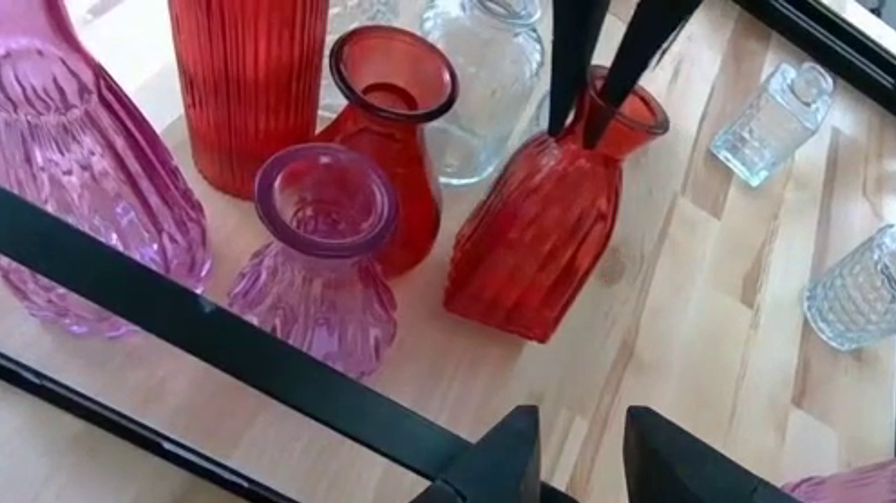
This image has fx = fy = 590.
After rotating the frame by 180°, which direction from the tall red ribbed vase seen at <250, 82>, left or right, would you look to find the round red vase seen at <388, 134>? Format: JSON

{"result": "left"}

If the image's left-right axis were reversed, which side of the round red vase seen at <388, 134> would the tall red ribbed vase seen at <250, 82> be on: left or right? Format: JSON

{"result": "right"}

